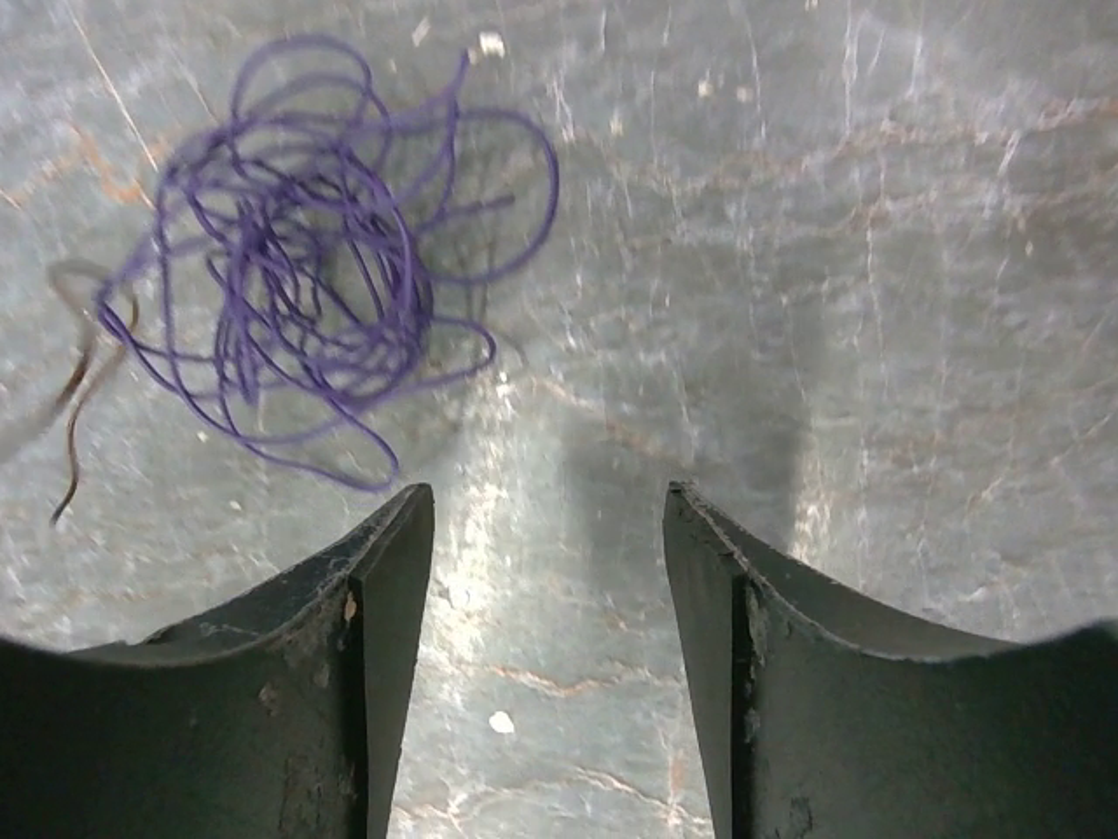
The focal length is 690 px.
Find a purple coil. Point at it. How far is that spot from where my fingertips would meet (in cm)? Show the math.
Where the fingertips would meet: at (545, 504), depth: about 14.9 cm
Purple coil: at (231, 182), depth: about 21.9 cm
Forward = object depth - fingertip depth = 21.9 - 14.9 = 7.0 cm
Right of the fingertips: about -10.3 cm
Down from the fingertips: about -9.5 cm
Distance = sqrt(forward^2 + right^2 + down^2) = sqrt(7.0^2 + (-10.3)^2 + (-9.5)^2) = 15.7 cm
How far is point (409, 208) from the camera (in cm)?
20.7
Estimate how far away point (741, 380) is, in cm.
18.7
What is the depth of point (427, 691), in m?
0.213
